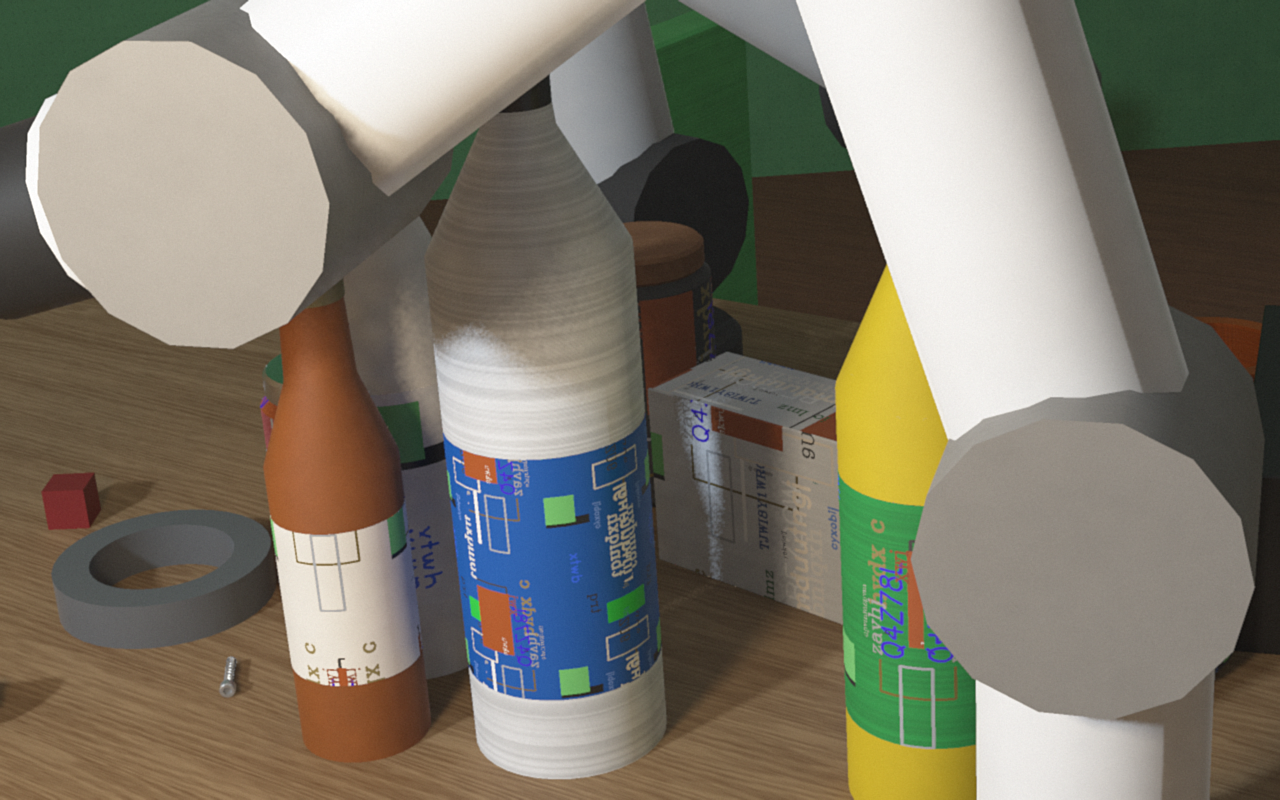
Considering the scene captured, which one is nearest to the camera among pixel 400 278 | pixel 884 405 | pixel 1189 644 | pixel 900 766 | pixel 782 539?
pixel 1189 644

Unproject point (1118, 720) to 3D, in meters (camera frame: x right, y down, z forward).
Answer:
(0.161, 0.108, 0.718)

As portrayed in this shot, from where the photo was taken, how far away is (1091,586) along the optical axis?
0.681 m

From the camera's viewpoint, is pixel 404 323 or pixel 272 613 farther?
pixel 272 613

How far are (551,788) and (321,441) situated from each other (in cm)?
18.3

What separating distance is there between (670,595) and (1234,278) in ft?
7.700

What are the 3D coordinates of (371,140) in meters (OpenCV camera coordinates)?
(-0.089, -0.086, 0.708)

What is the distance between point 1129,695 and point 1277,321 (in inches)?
20.08

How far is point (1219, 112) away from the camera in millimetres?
3896

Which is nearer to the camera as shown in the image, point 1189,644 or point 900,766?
point 1189,644

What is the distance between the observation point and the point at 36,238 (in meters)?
0.761

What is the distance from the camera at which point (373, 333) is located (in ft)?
3.169

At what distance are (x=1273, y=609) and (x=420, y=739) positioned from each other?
1.315ft

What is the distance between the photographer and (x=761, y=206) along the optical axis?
374.9 cm

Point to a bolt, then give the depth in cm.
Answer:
[229, 679], 103.5 cm

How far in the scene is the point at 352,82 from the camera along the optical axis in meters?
0.694

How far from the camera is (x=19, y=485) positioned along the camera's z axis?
128.6cm

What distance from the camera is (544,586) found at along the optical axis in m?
0.907
